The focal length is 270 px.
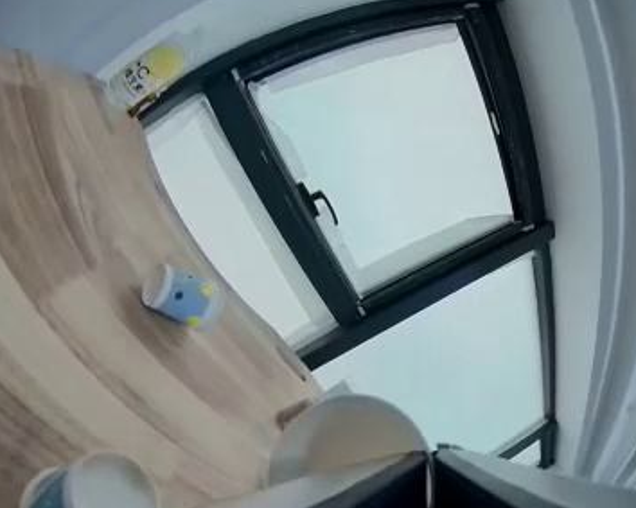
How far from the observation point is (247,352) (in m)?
0.49

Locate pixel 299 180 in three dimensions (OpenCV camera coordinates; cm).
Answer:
(-6.4, -23.3, 90.5)

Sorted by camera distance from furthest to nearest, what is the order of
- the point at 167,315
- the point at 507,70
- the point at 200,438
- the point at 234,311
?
the point at 507,70, the point at 234,311, the point at 167,315, the point at 200,438

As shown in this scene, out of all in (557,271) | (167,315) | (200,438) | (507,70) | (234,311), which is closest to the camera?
(200,438)

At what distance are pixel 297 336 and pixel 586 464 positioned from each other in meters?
2.73

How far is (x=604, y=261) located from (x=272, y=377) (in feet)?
3.66

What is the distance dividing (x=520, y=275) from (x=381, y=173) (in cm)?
75.6

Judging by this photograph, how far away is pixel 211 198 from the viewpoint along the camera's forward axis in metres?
0.88

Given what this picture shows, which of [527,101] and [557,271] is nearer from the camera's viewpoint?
[527,101]

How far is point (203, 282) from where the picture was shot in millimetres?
373

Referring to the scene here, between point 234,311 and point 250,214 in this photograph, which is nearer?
point 234,311

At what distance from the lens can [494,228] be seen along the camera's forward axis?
921 millimetres

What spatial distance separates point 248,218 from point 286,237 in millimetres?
134

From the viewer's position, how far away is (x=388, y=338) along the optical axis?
39.53 inches

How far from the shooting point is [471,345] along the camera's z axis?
104.7 centimetres

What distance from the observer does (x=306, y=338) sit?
0.99m

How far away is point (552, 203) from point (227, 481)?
1235 millimetres

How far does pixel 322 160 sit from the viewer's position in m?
0.89

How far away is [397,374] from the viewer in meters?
1.05

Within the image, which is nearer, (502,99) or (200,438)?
(200,438)

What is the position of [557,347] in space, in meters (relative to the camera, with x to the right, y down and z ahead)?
(1.267, 0.470, 1.010)

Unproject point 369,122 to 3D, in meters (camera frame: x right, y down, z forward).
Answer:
(0.141, -0.427, 0.861)

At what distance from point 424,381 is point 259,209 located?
3.235 ft
